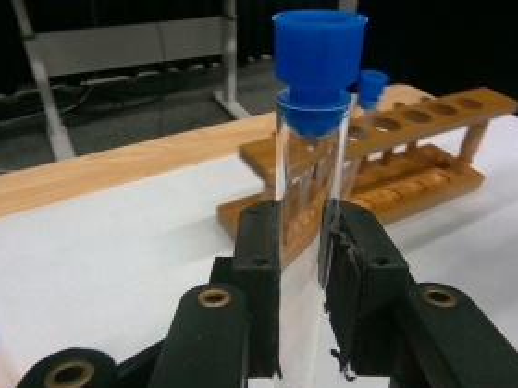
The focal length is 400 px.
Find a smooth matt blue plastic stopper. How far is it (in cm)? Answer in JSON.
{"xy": [317, 34], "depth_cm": 5.7}
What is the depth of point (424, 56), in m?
1.205
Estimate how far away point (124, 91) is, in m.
1.972
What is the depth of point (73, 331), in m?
0.239
